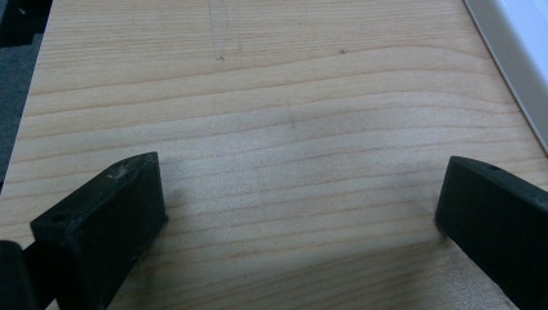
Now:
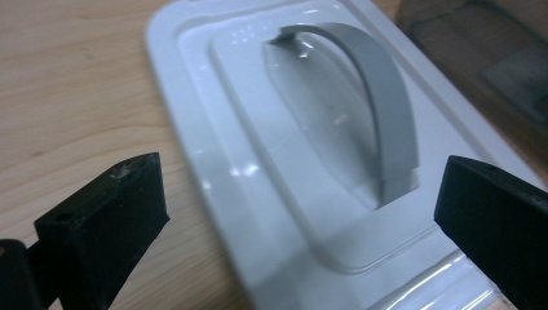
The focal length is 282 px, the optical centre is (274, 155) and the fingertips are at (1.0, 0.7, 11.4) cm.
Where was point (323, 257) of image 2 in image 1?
out of view
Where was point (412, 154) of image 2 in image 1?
out of view
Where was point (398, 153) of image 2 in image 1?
out of view
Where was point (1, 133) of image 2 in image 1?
[305, 23]
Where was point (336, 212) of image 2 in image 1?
out of view
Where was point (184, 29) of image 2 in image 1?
out of view
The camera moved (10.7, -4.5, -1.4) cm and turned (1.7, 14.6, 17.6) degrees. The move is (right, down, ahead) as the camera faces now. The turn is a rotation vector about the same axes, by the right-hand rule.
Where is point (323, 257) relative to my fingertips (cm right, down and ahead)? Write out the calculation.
Same point in image 1: out of view, so can't triangulate
Depth ≈ 13.6 cm
Right of the camera = (x − centre x) × depth ÷ focal length = (323 − 274) × 13.6 ÷ 282 = 2.4 cm
Down from the camera = (y − centre y) × depth ÷ focal length = (257 − 155) × 13.6 ÷ 282 = 4.9 cm
Offset = (right, down, depth) − fingertips = (2.4, 4.9, 13.6) − (1.0, 0.7, 11.4) = (1.4, 4.2, 2.2) cm
Between the fingers? no
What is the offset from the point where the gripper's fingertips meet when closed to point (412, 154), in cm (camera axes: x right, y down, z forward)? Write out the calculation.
Same point in image 1: out of view, so can't triangulate
Depth ≈ 13.7 cm
Right of the camera = (x − centre x) × depth ÷ focal length = (412 − 274) × 13.7 ÷ 282 = 6.7 cm
Down from the camera = (y − centre y) × depth ÷ focal length = (154 − 155) × 13.7 ÷ 282 = 0.0 cm
Offset = (right, down, depth) − fingertips = (6.7, 0.0, 13.7) − (1.0, 0.7, 11.4) = (5.7, -0.7, 2.3) cm
Between the fingers? no
